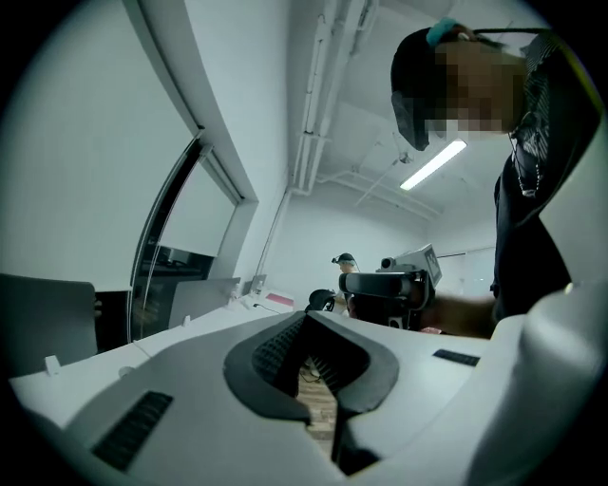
<question>In terms of distance to the camera, which is greater: the spot at x=327, y=164 or the spot at x=265, y=246?</question>
<answer>spot at x=327, y=164</answer>
<question>In terms of distance to the camera, which is greater: the spot at x=199, y=217 or the spot at x=351, y=247?</question>
<answer>spot at x=351, y=247</answer>
<question>In terms of distance to the camera, which is greater: the spot at x=172, y=241 or the spot at x=330, y=146?</question>
<answer>spot at x=330, y=146</answer>
<question>How much distance separates the camera from the spot at x=270, y=244 in meters? Leave out the unit.</question>
<answer>2.4</answer>
<question>Could you tell me how far apart the spot at x=330, y=146 and the spot at x=265, y=246 really are in meters? Leave out the unit.</question>
<answer>2.2</answer>
